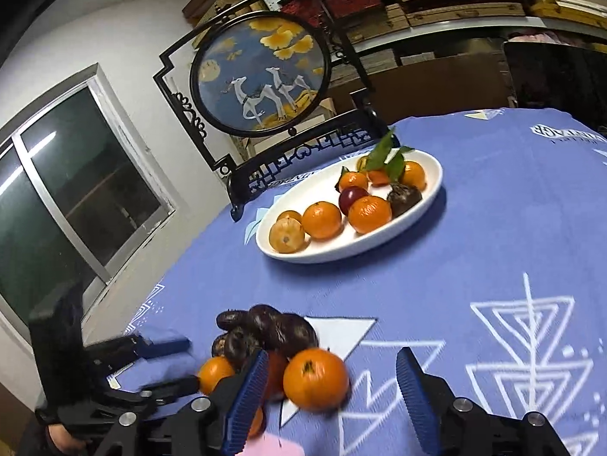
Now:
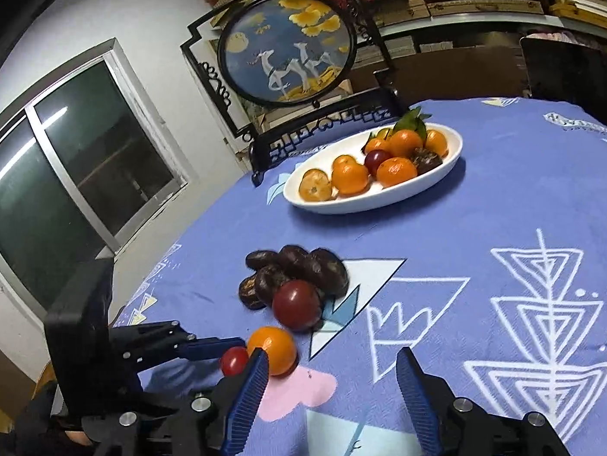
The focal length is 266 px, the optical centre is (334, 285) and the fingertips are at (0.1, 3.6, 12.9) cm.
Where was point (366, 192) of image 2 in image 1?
[338, 236]
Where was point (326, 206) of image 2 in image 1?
[297, 258]
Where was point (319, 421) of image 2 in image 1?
out of view
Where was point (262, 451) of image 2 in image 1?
out of view
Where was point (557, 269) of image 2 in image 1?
[543, 325]
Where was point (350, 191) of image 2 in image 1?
[322, 236]
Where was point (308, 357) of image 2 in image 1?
[278, 426]
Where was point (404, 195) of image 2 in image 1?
[379, 241]
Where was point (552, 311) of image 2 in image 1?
[534, 378]
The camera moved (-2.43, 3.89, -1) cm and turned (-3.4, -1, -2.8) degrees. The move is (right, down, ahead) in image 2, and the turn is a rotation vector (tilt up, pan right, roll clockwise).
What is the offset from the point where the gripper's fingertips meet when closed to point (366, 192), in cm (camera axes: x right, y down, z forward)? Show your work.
Match in image 1: (338, 236)
Lens distortion: too large to triangulate
Depth: about 31.3 cm
Right of the camera: about 3.9 cm
Down from the camera: about -11.5 cm
Offset = (right, down, depth) - fingertips = (3.9, -11.5, 31.3) - (0.1, 3.6, 12.9) = (3.8, -15.1, 18.4) cm
Between the fingers? no
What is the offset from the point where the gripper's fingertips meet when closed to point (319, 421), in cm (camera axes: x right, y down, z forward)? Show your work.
Match in image 1: out of view, so can't triangulate
Depth: about 15.5 cm
Right of the camera: about -1.0 cm
Down from the camera: about 8.7 cm
Offset = (right, down, depth) - fingertips = (-1.0, 8.7, 15.5) - (0.1, 3.6, 12.9) = (-1.1, 5.1, 2.6) cm
Between the fingers? no
